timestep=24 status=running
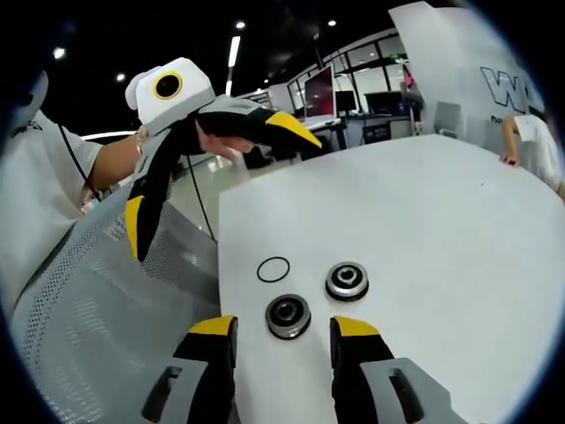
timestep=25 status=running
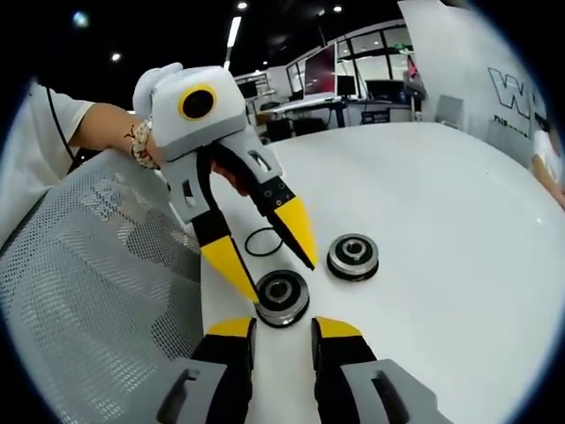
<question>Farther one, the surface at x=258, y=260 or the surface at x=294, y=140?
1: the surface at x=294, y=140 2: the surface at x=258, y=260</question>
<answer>1</answer>
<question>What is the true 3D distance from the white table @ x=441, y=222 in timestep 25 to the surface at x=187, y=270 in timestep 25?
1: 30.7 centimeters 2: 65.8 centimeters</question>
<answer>1</answer>
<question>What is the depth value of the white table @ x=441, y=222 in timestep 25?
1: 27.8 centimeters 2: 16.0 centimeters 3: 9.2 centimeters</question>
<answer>2</answer>
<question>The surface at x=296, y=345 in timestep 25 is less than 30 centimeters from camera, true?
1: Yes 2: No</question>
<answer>1</answer>
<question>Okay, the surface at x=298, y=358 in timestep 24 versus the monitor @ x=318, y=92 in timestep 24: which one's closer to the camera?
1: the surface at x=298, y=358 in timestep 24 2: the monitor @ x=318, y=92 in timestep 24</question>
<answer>1</answer>
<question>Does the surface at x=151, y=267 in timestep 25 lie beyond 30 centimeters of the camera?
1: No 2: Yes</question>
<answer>1</answer>
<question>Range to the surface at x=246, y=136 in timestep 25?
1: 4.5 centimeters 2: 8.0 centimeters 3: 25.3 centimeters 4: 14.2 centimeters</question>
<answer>4</answer>
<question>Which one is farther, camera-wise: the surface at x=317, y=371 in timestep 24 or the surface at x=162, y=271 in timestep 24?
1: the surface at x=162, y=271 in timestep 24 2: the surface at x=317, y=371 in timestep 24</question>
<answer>1</answer>
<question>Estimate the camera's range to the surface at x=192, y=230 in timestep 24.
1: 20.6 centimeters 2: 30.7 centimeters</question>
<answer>2</answer>
